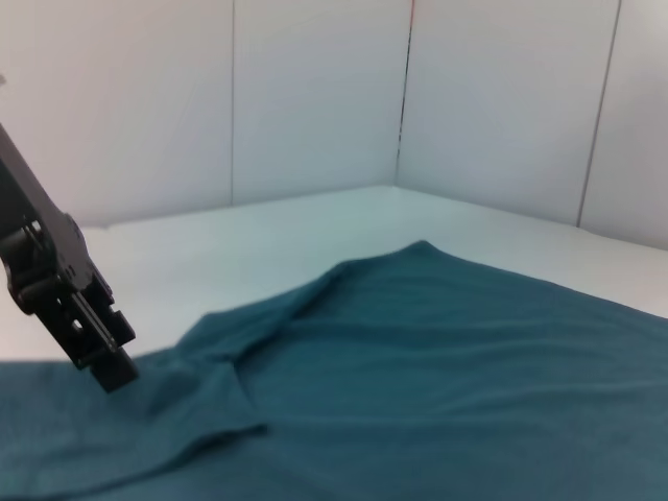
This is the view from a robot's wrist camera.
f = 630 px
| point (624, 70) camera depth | 917 mm |
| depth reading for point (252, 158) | 1021 mm |
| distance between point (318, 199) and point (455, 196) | 262 mm |
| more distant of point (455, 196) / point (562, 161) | point (455, 196) |
